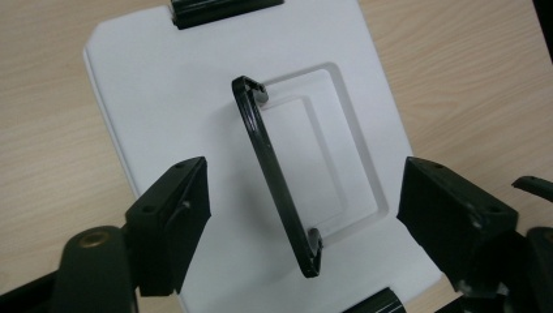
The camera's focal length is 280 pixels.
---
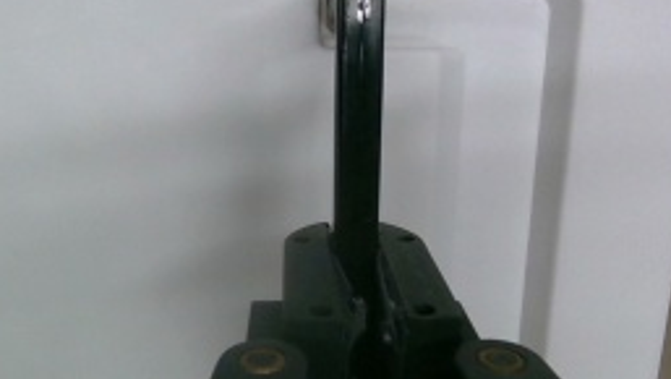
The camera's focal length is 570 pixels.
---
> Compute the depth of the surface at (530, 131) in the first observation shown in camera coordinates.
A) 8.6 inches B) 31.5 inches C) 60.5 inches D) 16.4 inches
D)
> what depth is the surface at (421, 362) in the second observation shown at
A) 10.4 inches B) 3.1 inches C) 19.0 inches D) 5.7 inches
B)
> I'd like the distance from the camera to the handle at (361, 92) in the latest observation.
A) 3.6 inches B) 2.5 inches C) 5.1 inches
A)
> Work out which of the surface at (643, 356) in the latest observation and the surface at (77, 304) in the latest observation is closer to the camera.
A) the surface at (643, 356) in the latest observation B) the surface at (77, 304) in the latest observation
B)
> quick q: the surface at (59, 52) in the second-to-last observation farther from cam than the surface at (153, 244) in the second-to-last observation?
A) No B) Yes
B)
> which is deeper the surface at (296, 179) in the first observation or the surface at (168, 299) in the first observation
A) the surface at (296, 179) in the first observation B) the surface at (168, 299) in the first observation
B)
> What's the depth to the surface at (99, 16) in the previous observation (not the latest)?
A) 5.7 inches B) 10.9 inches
B)
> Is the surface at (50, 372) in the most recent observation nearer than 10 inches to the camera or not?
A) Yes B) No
A)
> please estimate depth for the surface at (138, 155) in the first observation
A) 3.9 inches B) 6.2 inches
B)
